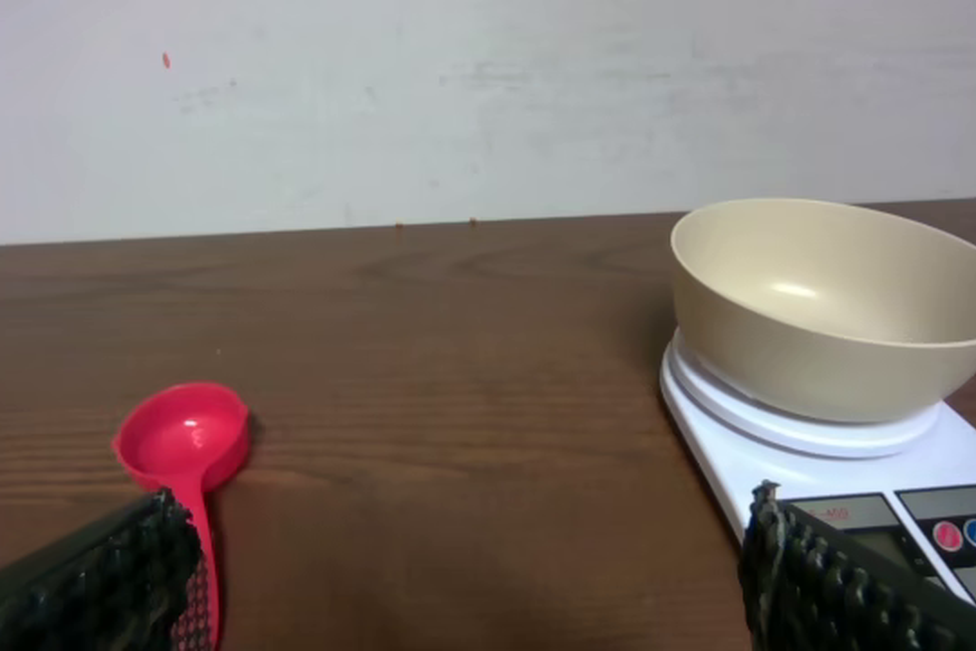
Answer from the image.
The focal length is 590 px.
From the viewpoint of the camera, is the white scale at (x=908, y=480) to the right or left of the red scoop at (x=181, y=442)?
Options: left | right
right
Left or right: which way does the red scoop at (x=181, y=442) travel to reach the red button at (x=947, y=536) in this shot?
Options: left | right
right
Sideways direction to move the gripper away from the bowl at (x=848, y=310)?
Options: left | right
left
Down or up in the picture: which way must the white scale at (x=908, y=480) go to end up at the bowl at (x=848, y=310)?
Options: down | up
up
Image question: is the bowl at (x=848, y=310) up or down from the red button at (x=947, y=536)?
Options: up | down
up
Direction in the image for moving the red scoop at (x=181, y=442) to the bowl at (x=848, y=310)? Answer up or down.
Options: up | down
up
